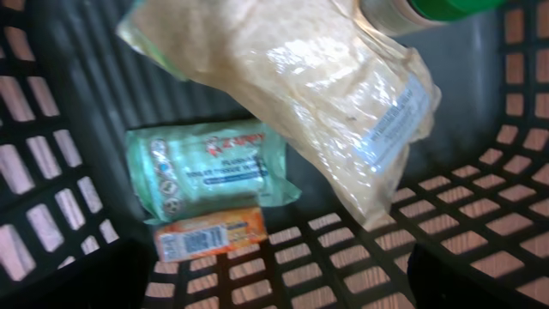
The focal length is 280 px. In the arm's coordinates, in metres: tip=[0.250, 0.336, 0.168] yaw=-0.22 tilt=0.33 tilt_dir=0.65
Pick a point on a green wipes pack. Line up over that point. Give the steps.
Green wipes pack: pixel (208, 166)
Going straight down, the gripper lands at: (239, 165)
Gap right in the picture ≈ -0.023 m
Gap up in the picture ≈ -0.001 m
Picture right, in the arm's axes = (cos(yaw), sin(yaw)) = (cos(-0.22), sin(-0.22)) = (0.976, -0.218)
Picture up, in the arm's axes = (-sin(yaw), cos(yaw)) = (0.218, 0.976)
Move = gap right × picture right + gap up × picture up = -0.023 × (0.976, -0.218) + (-0.001) × (0.218, 0.976) = (-0.023, 0.004) m
Goal = tip + move = (0.250, 0.336) + (-0.023, 0.004) = (0.227, 0.340) m
Length of the move = √((-0.023)² + 0.004²) = 0.023 m
Lined up to begin with (within 0.02 m)? 0.023 ≥ 0.02, so no
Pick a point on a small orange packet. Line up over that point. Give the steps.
Small orange packet: pixel (212, 234)
Going straight down, the gripper lands at: (239, 165)
Gap right in the picture ≈ -0.022 m
Gap up in the picture ≈ -0.042 m
Picture right, in the arm's axes = (cos(yaw), sin(yaw)) = (cos(-0.22), sin(-0.22)) = (0.976, -0.218)
Picture up, in the arm's axes = (-sin(yaw), cos(yaw)) = (0.218, 0.976)
Move = gap right × picture right + gap up × picture up = -0.022 × (0.976, -0.218) + (-0.042) × (0.218, 0.976) = (-0.031, -0.036) m
Goal = tip + move = (0.250, 0.336) + (-0.031, -0.036) = (0.219, 0.300) m
Length of the move = √((-0.031)² + (-0.036)²) = 0.048 m
Lined up to begin with (within 0.02 m)? 0.048 ≥ 0.02, so no
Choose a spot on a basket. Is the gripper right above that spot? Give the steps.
Basket: pixel (84, 90)
Going straight down, the gripper lands at: (239, 165)
Gap right in the picture ≈ -0.111 m
Gap up in the picture ≈ 0.055 m
Picture right, in the arm's axes = (cos(yaw), sin(yaw)) = (cos(-0.22), sin(-0.22)) = (0.976, -0.218)
Picture up, in the arm's axes = (-sin(yaw), cos(yaw)) = (0.218, 0.976)
Move = gap right × picture right + gap up × picture up = -0.111 × (0.976, -0.218) + 0.055 × (0.218, 0.976) = (-0.096, 0.078) m
Goal = tip + move = (0.250, 0.336) + (-0.096, 0.078) = (0.154, 0.414) m
Length of the move = √((-0.096)² + 0.078²) = 0.124 m
Lined up (within 0.02 m)? 0.124 ≥ 0.02, so no
